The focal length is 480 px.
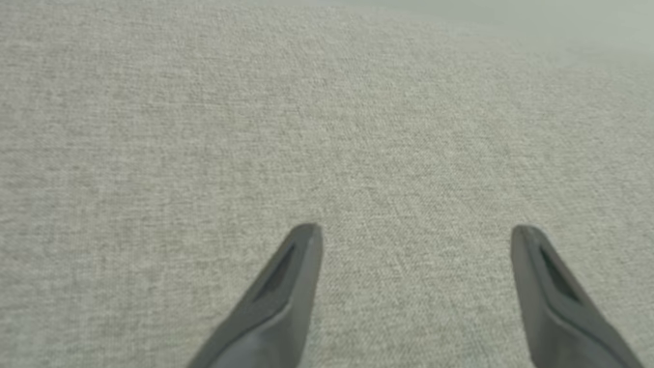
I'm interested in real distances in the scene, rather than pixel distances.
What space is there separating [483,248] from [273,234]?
0.215ft

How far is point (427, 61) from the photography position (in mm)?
242

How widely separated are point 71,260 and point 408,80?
0.510 feet

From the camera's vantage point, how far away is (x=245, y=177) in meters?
0.151

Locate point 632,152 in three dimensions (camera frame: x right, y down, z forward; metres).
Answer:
(0.149, -0.017, 0.210)

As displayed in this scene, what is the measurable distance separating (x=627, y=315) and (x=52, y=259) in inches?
6.36

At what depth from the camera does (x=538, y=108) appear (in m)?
0.225

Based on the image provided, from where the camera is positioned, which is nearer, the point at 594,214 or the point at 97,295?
the point at 97,295

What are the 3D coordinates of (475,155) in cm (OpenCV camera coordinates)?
(6.0, -1.2, 18.3)

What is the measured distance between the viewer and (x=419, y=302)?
12.6 cm

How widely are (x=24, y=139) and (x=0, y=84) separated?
0.031 metres

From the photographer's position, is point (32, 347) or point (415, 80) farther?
point (415, 80)

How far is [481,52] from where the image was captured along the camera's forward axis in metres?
0.270

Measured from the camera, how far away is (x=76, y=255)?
0.399ft

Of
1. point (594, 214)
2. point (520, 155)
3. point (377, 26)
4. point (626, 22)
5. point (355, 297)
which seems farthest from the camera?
point (626, 22)

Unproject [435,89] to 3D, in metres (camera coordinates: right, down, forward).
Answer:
(0.051, -0.045, 0.219)

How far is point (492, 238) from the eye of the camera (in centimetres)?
14.8

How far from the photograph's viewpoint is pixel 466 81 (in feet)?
0.766

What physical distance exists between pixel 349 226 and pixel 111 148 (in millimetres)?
75

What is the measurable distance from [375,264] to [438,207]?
36 mm

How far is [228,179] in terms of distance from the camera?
149 millimetres

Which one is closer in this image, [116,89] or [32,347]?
[32,347]

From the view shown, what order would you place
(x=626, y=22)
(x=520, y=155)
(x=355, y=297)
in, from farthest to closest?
(x=626, y=22)
(x=520, y=155)
(x=355, y=297)
